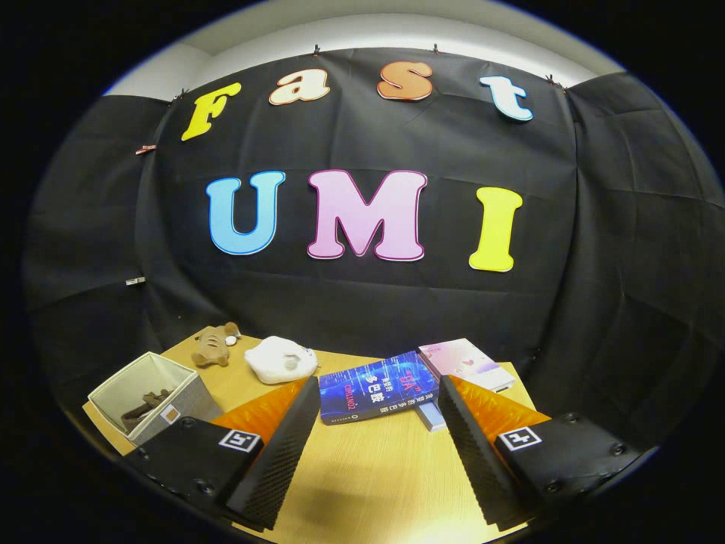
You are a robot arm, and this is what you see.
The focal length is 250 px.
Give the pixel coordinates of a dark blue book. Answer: (378, 386)
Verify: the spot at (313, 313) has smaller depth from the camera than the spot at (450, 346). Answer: no
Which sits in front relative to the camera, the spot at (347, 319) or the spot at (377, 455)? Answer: the spot at (377, 455)
